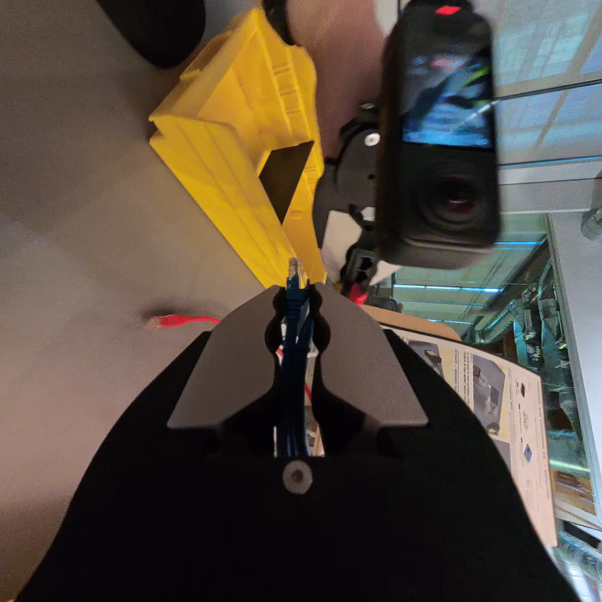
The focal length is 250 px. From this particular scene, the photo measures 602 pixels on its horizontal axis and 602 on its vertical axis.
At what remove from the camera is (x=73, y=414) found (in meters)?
0.196

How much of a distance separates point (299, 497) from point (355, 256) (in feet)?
0.603

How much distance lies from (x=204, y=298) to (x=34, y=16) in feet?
0.791

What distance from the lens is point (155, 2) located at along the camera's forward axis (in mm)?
209

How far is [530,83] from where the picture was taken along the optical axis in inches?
85.54

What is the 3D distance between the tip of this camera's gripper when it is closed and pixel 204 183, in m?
0.184

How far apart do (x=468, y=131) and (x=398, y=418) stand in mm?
107

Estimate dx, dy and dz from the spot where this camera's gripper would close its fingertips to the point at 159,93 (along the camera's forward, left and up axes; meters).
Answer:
(0.093, 0.132, 0.189)

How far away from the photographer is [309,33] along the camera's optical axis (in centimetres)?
16.6

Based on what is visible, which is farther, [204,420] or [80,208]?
[80,208]

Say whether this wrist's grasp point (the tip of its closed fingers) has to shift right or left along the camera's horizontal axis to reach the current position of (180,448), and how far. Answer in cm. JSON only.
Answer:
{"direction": "left", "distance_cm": 2.6}

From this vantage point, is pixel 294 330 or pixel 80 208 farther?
pixel 80 208

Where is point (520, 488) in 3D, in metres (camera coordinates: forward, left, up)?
(0.415, -0.362, -0.308)

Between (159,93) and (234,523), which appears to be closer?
(234,523)

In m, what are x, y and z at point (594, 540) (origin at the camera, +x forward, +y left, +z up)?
(2.189, -2.547, -2.077)

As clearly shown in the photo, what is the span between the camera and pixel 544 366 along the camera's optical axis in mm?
3421

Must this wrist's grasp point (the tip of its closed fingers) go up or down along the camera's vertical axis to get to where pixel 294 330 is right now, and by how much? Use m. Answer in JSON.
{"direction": "down", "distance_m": 0.021}

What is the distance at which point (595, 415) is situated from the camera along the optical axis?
200.8 centimetres

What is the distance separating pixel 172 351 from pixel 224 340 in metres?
0.223

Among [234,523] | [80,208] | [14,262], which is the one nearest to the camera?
[234,523]

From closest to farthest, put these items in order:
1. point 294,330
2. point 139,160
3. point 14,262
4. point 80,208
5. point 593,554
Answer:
point 294,330 < point 14,262 < point 80,208 < point 139,160 < point 593,554

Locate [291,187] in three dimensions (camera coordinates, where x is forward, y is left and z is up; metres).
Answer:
(0.347, 0.014, 0.156)

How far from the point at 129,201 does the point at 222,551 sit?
0.857ft

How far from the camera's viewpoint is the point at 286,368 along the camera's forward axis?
0.115 m

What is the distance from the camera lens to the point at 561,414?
10.713ft

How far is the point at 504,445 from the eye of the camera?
1.396ft

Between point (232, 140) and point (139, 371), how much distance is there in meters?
0.223
